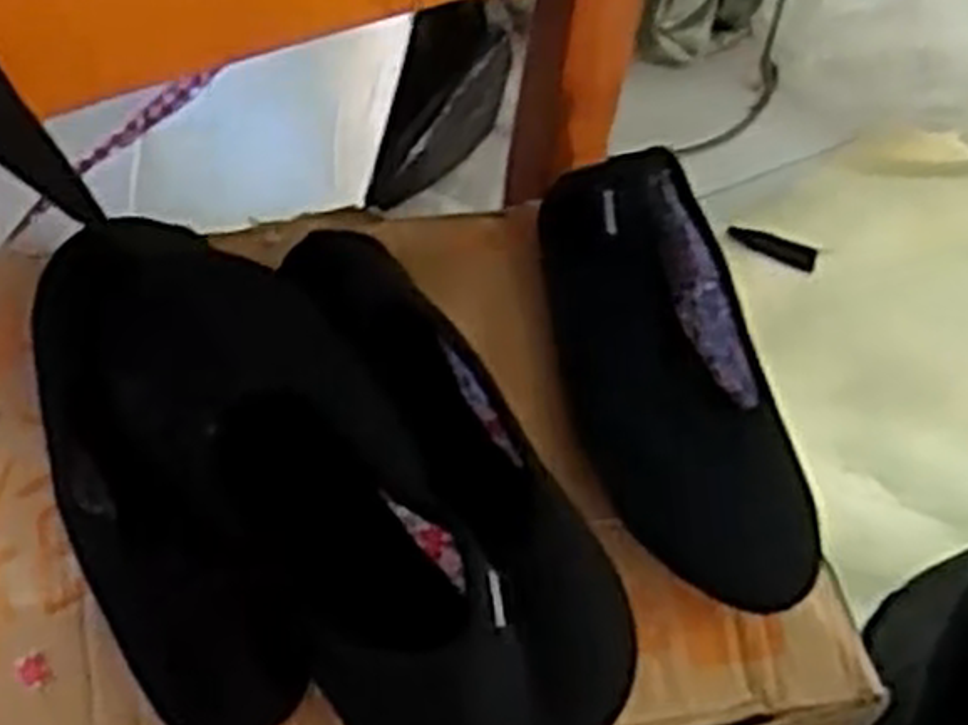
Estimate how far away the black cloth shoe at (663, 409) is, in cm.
64.9
